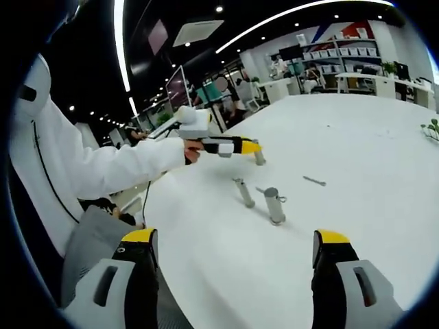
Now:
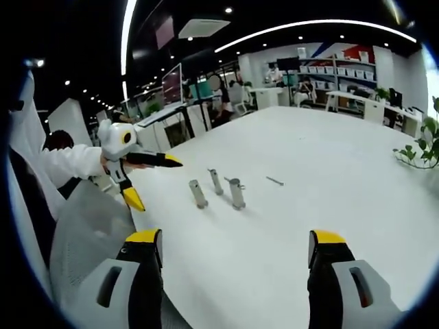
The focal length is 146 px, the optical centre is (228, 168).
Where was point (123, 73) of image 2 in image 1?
[127, 90]
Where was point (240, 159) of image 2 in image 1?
[267, 159]
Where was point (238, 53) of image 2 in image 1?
[238, 50]
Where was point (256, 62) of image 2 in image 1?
[258, 57]
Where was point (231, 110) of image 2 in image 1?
[243, 108]
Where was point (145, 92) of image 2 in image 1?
[154, 104]
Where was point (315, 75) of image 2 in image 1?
[319, 60]
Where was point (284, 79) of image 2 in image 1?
[290, 68]
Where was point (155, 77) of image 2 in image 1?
[161, 88]
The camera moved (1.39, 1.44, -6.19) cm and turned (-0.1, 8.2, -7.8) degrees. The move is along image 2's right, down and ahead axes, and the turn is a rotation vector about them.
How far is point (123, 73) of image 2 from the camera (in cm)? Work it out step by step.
Match in image 1: (127, 90)
Lens distortion: too large to triangulate
Depth by eye ≈ 290.1 cm
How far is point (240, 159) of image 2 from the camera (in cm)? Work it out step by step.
Match in image 1: (267, 159)
Lens distortion: small
Without the rotation = (267, 159) rotated by (0.1, -8.2, 7.8) degrees = (246, 163)
Disparity in x = 246 - 240 = 6 px, too small to triangulate
Depth by eye ≈ 45.2 cm
